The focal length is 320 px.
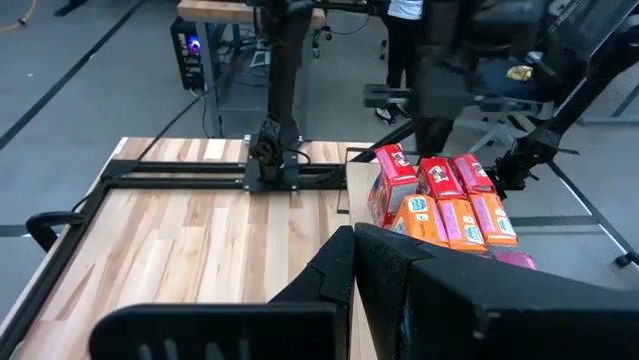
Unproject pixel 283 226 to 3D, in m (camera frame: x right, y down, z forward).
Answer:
(-0.085, 0.093, 0.695)

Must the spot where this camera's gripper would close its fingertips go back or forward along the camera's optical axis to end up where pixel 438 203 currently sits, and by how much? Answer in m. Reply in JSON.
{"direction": "forward", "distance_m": 0.294}

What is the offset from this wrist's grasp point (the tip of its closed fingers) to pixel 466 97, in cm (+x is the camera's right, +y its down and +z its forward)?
(16.1, -12.1, 27.3)

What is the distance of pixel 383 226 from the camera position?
1.604ft

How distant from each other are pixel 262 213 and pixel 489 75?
1788mm

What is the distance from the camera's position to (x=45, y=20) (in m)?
3.537

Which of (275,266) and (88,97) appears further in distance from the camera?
(88,97)

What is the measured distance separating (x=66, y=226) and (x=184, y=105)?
216.7cm

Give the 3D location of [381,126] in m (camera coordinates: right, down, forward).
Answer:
(0.454, -0.435, 2.492)

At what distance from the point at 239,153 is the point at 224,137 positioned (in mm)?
1427

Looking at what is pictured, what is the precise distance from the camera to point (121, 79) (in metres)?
2.778

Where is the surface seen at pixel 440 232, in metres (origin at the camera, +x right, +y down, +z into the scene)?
(0.134, 0.056, 0.367)

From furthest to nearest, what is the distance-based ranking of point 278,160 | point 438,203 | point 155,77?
point 155,77 → point 278,160 → point 438,203

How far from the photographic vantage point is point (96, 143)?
7.060 ft

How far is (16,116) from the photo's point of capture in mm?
2273

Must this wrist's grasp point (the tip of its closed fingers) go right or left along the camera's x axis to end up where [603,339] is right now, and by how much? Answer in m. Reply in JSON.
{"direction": "right", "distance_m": 0.021}

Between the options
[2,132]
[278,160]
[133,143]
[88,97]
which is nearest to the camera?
[278,160]

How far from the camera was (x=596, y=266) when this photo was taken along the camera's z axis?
1683 millimetres

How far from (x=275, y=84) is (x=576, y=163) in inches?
103.39

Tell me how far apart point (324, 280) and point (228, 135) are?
2260 millimetres

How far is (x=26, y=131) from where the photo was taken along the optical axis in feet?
7.110

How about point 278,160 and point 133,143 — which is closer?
point 278,160

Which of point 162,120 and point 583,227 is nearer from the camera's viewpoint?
point 583,227

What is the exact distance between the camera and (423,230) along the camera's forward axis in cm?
36.9

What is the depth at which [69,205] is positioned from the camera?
1.757m

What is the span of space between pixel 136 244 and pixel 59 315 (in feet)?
0.518

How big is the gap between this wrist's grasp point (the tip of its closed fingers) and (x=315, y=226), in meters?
0.599
